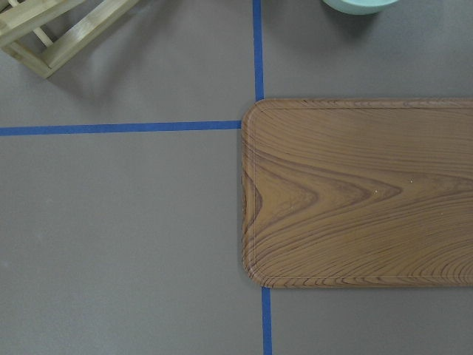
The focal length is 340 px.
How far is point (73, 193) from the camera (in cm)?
40.6
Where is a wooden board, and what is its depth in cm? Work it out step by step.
Position in the image: (358, 185)
Opposite edges: (357, 100), (357, 285)
Apparent size = 285 − 100 = 185 px
Real size ≈ 21.3 cm
Distance = focal length × real size ÷ apparent size = 340 × 21.3 ÷ 185 = 39.1 cm
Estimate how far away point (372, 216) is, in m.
0.39
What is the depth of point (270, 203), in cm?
39.4
